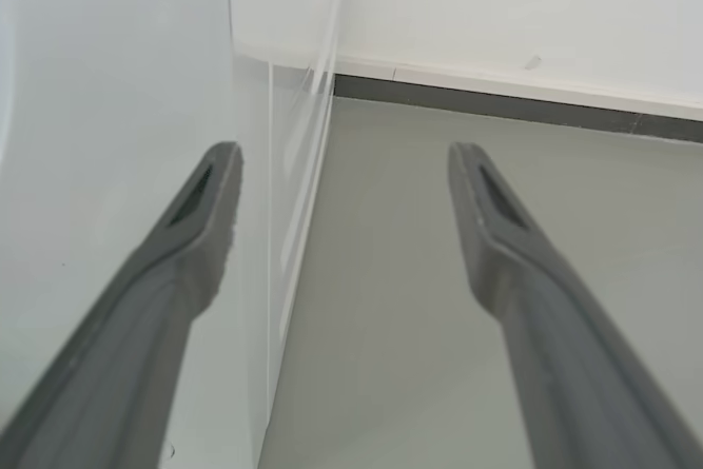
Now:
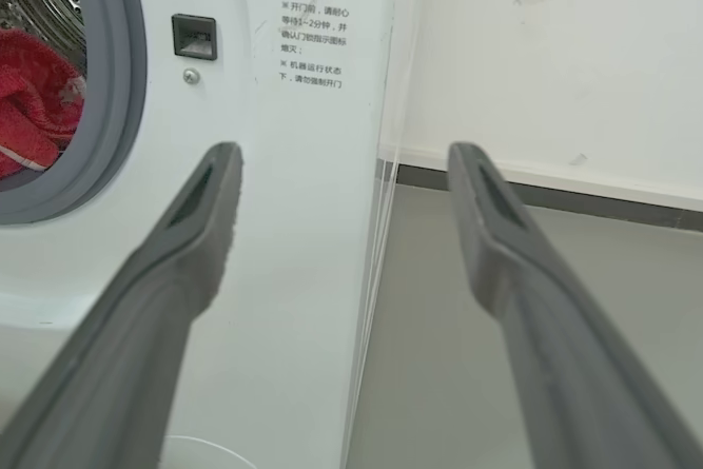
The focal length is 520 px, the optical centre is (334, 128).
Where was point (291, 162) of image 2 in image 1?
[86, 7]
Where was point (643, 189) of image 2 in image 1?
[600, 93]
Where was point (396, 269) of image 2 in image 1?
[334, 188]
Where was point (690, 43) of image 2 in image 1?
out of view
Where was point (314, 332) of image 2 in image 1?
hidden
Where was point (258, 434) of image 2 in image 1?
hidden
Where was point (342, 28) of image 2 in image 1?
out of view
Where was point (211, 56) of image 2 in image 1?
out of view
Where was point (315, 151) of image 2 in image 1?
out of view
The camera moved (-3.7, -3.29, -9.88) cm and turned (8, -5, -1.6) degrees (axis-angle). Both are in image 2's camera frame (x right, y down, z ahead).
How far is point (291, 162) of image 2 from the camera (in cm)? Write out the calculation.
In image 1: (86, 7)
Lens distortion: small
Without the rotation = (86, 7) rotated by (-8, 5, 1.6) degrees = (147, 79)
Disparity in x = 147 − 291 = -144 px
Pixels from centre = 147 − 334 = -187 px
Depth = (focal length × move right − pixels from centre × move ahead) ÷ disparity = (520 × (-3.7) − (-187) × (-9.88)) ÷ (-144) = (-1924 − 1847.56) ÷ (-144) = -3771.56 ÷ (-144) = 26.2 cm
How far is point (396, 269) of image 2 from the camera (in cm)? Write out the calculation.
In image 1: (334, 188)
Lens distortion: small
Without the rotation = (334, 188) rotated by (-8, 5, 1.6) degrees = (377, 264)
Disparity in x = 377 − 396 = -19 px
Pixels from centre = 377 − 334 = 43 px
Depth = (focal length × move right − pixels from centre × move ahead) ÷ disparity = (520 × (-3.7) − 43 × (-9.88)) ÷ (-19) = (-1924 − (-424.84)) ÷ (-19) = -1499.16 ÷ (-19) = 78.9 cm
